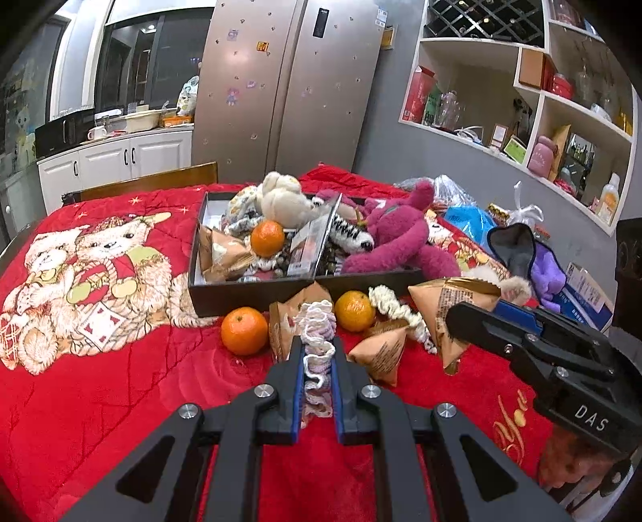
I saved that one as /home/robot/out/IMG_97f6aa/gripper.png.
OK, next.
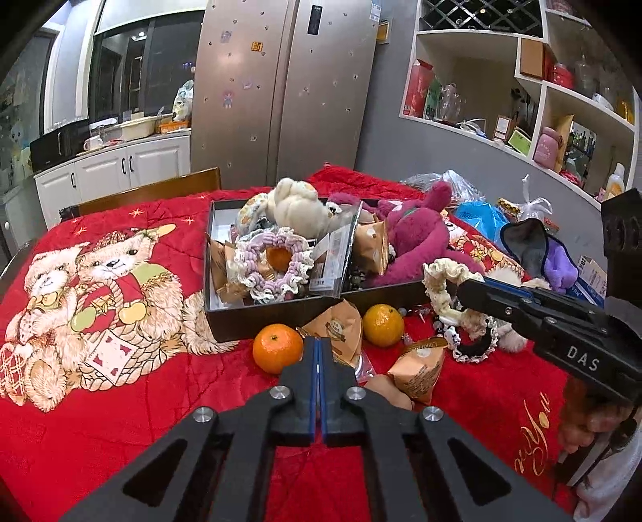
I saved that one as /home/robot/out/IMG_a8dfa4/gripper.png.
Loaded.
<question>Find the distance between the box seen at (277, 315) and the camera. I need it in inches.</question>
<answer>7.6 inches, roughly.</answer>
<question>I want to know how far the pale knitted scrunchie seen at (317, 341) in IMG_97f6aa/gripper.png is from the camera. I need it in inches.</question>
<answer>Around 4.3 inches.</answer>
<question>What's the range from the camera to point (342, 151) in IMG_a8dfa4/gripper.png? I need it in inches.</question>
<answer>Looks like 49.1 inches.</answer>
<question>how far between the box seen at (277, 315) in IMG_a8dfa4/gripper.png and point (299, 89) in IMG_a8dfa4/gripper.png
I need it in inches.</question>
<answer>Estimated: 47.7 inches.</answer>
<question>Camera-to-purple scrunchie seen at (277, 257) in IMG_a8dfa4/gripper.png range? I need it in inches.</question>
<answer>I'd estimate 9.3 inches.</answer>
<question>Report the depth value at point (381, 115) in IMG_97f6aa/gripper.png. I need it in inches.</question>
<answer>About 43.5 inches.</answer>
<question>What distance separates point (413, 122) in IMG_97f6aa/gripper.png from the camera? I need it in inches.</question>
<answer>Depth: 36.9 inches.</answer>
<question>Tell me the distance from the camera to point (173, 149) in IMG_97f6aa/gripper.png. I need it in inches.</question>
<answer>The camera is 48.8 inches from point (173, 149) in IMG_97f6aa/gripper.png.</answer>
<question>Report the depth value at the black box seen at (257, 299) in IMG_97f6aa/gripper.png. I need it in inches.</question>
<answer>The depth is 8.4 inches.</answer>
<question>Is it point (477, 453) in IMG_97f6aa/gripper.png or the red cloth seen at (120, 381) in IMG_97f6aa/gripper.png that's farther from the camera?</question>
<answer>I'd go with the red cloth seen at (120, 381) in IMG_97f6aa/gripper.png.</answer>
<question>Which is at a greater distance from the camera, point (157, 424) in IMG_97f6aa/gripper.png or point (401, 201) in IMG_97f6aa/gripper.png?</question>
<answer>It would be point (401, 201) in IMG_97f6aa/gripper.png.</answer>
